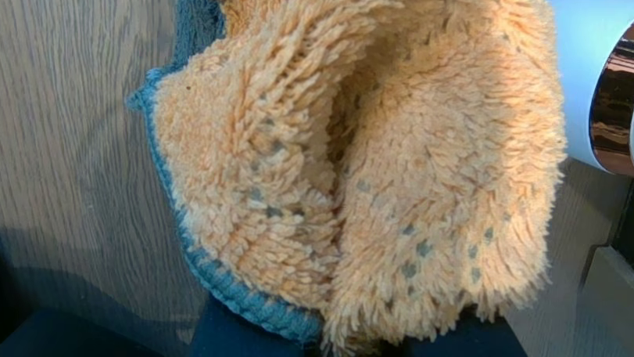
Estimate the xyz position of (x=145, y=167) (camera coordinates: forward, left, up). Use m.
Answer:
(0.435, 0.151, 0.010)

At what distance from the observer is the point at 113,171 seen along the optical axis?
1.431 ft

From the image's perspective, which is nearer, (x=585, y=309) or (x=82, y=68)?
(x=82, y=68)

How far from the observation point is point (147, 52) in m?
0.387

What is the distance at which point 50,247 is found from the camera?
47.1 cm

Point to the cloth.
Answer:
(368, 116)

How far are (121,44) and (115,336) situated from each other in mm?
301

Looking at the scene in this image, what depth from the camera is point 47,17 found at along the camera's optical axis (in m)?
0.375

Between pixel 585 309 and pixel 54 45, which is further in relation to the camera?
pixel 585 309

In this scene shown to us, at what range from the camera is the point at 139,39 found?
0.383 meters

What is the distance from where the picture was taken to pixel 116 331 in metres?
0.517

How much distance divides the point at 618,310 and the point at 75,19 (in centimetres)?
51.5

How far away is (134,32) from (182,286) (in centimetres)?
24.7

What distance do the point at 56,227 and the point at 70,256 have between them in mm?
33

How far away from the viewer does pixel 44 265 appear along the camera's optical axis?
0.480 metres

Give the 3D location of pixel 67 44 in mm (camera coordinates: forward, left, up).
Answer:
(385, 198, 106)

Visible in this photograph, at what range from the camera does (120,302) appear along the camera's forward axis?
0.501 m
